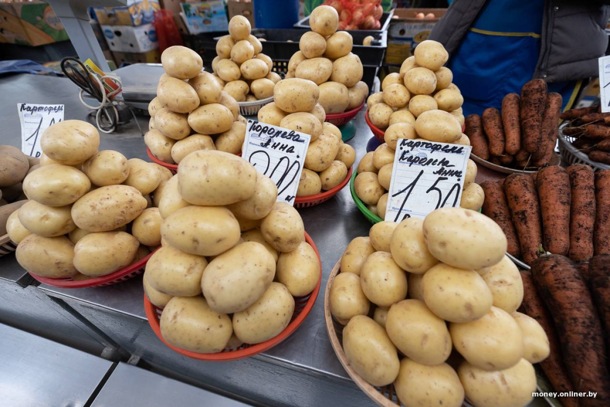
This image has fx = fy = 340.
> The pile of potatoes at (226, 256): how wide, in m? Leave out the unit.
0.224
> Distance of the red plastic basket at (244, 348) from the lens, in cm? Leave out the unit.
44.1
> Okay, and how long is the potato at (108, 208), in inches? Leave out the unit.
4.0
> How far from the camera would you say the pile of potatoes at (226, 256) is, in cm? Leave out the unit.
38.7
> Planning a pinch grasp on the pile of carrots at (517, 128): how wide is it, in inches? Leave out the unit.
9.1
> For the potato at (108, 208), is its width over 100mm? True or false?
false
